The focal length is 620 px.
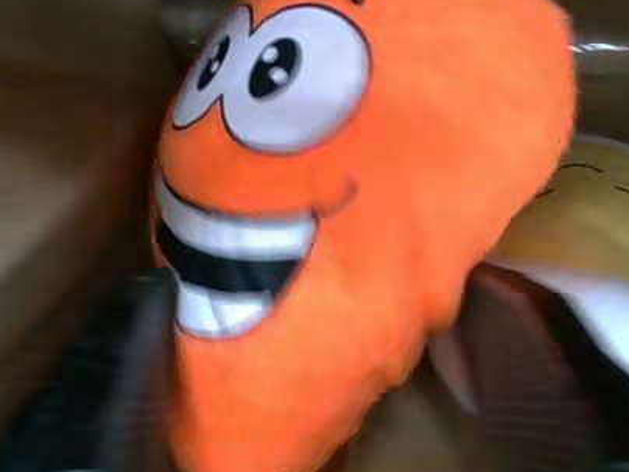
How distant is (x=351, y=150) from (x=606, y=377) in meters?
0.04

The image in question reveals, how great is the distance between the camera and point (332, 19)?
9.8 centimetres

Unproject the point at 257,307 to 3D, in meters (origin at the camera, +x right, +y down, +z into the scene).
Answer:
(-0.009, 0.011, 0.093)

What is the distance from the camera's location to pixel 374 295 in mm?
91

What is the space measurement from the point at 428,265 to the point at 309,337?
20 millimetres

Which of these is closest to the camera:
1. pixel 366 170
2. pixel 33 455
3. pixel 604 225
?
pixel 33 455

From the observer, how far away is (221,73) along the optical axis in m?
0.11

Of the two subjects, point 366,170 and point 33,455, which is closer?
point 33,455

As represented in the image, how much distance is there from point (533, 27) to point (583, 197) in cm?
4.7

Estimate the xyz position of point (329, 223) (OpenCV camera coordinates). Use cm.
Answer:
(0.2, -0.2, 9.0)

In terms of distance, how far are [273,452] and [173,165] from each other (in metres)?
0.05

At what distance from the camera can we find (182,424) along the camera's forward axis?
9.8cm

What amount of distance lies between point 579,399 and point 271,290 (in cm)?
4.2

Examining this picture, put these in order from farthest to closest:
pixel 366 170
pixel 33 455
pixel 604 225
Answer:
pixel 604 225
pixel 366 170
pixel 33 455

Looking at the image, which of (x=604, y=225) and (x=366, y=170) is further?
(x=604, y=225)

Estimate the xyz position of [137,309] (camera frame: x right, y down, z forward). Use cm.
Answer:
(-2.4, 1.0, 8.3)

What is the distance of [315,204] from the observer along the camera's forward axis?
0.296ft

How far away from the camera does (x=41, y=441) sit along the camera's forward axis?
0.06 meters

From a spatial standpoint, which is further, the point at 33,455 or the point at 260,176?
the point at 260,176

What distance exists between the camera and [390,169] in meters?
0.09

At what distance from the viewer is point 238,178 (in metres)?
0.10

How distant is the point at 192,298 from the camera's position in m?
0.10

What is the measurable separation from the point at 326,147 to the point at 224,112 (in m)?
0.02
